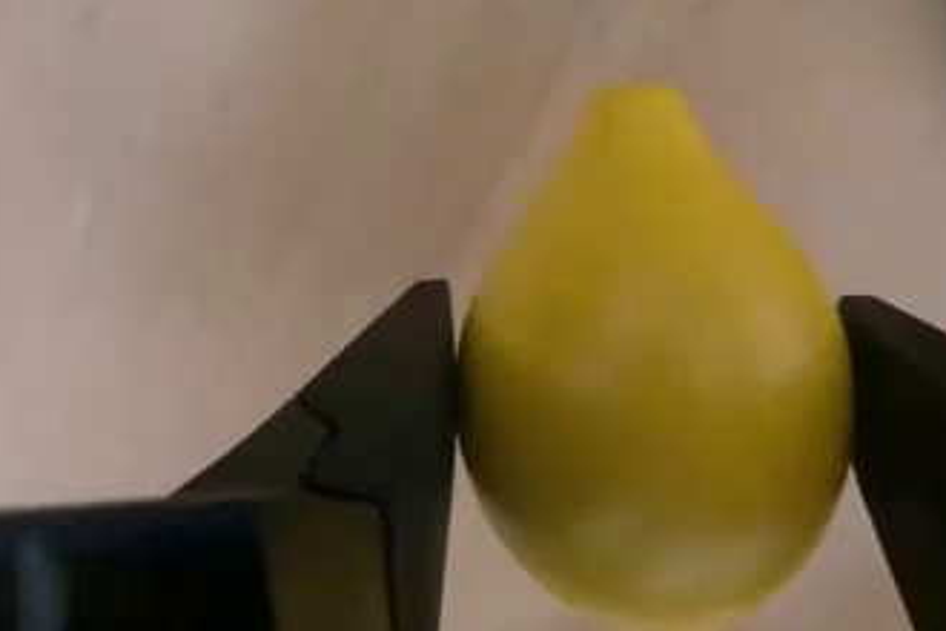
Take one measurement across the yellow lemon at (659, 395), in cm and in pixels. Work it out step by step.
Real size ≈ 4.5 cm
Edge pixels: (510, 229), (807, 560)
Size in the image = sqrt((807 - 510)^2 + (560 - 229)^2) = 445 px
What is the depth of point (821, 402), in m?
0.09
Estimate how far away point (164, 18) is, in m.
0.13
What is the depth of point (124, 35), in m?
0.13
